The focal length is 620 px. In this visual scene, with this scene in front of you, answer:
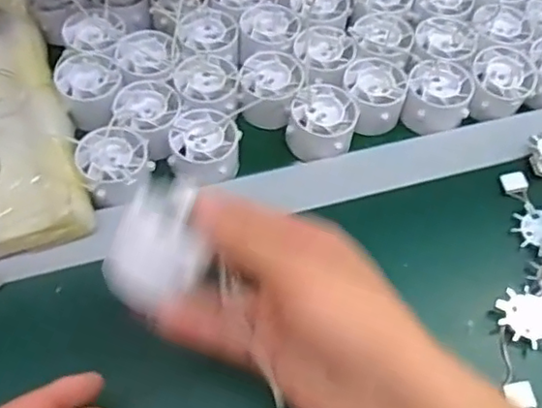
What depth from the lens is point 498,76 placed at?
48.2cm

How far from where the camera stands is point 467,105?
479 millimetres

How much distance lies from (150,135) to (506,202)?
10.25 inches

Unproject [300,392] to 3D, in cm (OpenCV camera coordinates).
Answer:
(1.4, 9.1, 29.7)

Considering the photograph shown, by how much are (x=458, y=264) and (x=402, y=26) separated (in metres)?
0.21

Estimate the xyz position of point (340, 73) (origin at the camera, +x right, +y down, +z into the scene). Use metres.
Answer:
(0.054, -0.101, 0.482)

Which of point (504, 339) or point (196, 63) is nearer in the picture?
point (504, 339)

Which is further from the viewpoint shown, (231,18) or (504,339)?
(231,18)

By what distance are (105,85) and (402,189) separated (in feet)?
0.77

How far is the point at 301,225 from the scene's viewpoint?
1.021 ft

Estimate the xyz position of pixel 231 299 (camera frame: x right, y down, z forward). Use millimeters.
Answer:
(-20, 49, 312)

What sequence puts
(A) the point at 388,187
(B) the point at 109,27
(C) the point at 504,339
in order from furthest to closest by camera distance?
(B) the point at 109,27, (A) the point at 388,187, (C) the point at 504,339

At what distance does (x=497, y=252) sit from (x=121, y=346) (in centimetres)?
25.9

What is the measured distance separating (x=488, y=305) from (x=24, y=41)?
15.84 inches

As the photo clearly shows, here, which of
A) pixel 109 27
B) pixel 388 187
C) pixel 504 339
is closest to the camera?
pixel 504 339

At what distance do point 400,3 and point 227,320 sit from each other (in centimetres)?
34.0

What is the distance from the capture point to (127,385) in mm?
359

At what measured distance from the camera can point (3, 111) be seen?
1.415ft

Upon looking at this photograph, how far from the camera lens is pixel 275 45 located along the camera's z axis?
49.4 cm

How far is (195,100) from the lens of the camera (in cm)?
46.4

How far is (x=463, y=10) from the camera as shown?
0.52 m

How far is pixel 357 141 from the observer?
48.1 centimetres
